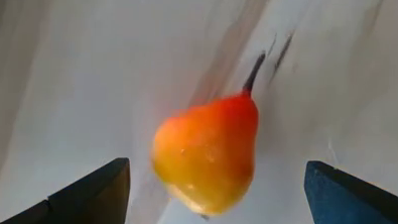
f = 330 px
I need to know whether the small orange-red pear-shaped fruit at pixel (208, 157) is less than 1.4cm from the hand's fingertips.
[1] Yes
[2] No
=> [2] No
